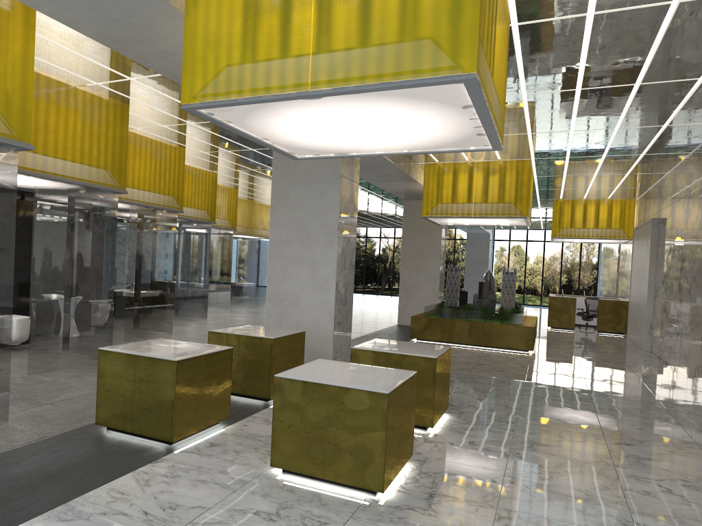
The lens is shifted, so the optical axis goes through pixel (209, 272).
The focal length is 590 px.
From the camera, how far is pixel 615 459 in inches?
311

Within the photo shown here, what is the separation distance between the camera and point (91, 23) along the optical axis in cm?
744

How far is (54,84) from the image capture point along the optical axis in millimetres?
11469

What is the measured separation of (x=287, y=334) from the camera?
10487 millimetres

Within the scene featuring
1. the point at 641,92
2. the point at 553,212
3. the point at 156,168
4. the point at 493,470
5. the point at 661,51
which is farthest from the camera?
the point at 553,212

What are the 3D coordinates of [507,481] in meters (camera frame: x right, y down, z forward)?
(3.49, 2.46, 6.85)

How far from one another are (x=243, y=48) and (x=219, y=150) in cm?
1241

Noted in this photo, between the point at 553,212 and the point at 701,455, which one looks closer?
the point at 701,455

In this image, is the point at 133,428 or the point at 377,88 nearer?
the point at 377,88

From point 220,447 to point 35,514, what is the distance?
2.80 meters

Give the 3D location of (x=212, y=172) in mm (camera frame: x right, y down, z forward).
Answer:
(174, -3926, 23185)

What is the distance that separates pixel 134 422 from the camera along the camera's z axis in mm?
7688

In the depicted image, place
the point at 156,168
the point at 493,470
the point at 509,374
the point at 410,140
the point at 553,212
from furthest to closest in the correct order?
the point at 553,212 > the point at 156,168 > the point at 509,374 > the point at 410,140 > the point at 493,470

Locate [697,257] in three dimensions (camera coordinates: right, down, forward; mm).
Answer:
(12049, -363, 14423)

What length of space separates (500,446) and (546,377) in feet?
22.7

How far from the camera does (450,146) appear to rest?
8.04m

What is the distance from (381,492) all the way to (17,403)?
19.1 ft

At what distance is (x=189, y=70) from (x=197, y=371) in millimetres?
3805

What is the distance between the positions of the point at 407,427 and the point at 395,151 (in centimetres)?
399

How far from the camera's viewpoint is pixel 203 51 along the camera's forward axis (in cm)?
647

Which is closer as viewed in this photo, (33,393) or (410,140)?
(410,140)

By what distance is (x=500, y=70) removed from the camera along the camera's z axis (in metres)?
7.06

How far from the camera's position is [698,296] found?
46.4ft
